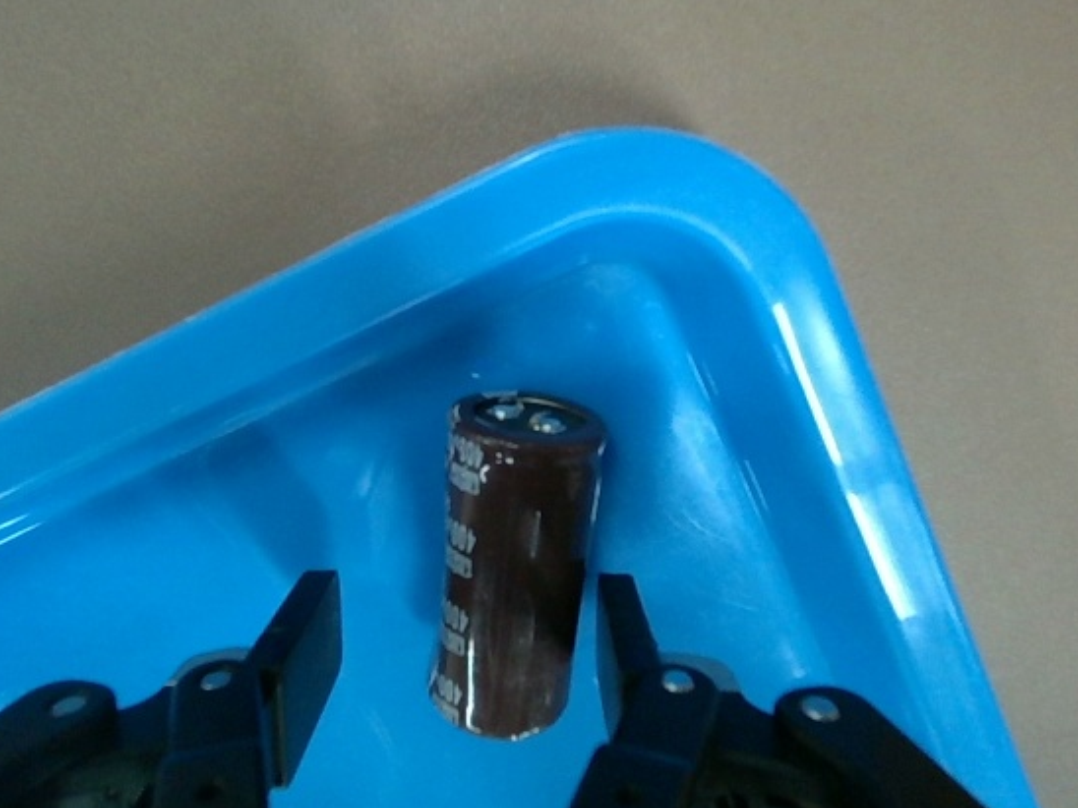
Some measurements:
Prompt: How long is the capacitor in reality in m? A rough figure will do. Digits only.
Response: 0.07

Prompt: Check whether the width of the capacitor is under 0.043m.
Response: yes

